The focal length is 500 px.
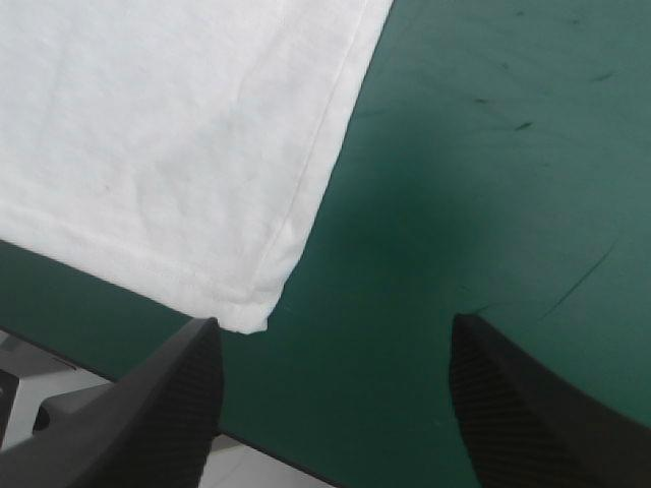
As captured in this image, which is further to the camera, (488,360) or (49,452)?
(488,360)

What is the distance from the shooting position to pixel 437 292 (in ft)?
0.695

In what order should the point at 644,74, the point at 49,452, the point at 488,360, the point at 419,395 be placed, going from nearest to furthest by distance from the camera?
the point at 49,452 → the point at 488,360 → the point at 644,74 → the point at 419,395

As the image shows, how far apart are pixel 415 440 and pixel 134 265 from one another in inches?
5.84

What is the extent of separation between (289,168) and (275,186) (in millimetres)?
10

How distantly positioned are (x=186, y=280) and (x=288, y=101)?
9.2 centimetres

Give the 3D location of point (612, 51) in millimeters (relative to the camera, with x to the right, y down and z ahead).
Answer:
(106, -63, 187)

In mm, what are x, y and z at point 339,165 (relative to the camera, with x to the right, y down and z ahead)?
(6, -23, 208)

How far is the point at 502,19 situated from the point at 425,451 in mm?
183

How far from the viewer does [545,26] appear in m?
0.189

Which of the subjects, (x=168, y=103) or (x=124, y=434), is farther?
(x=168, y=103)

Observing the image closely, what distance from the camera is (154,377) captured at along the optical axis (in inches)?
3.55

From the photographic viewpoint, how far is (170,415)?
89mm

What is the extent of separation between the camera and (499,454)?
0.092 meters

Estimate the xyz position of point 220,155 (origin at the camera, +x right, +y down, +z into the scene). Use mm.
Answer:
(-44, -28, 214)

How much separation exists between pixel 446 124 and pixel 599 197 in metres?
0.065

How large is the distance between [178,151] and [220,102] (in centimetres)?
2.9

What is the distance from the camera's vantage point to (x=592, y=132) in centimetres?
19.3

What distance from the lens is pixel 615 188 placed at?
0.640 ft

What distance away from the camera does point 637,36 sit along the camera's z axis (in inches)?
7.29

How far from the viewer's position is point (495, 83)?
0.639 ft

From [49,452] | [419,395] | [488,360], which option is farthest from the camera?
[419,395]
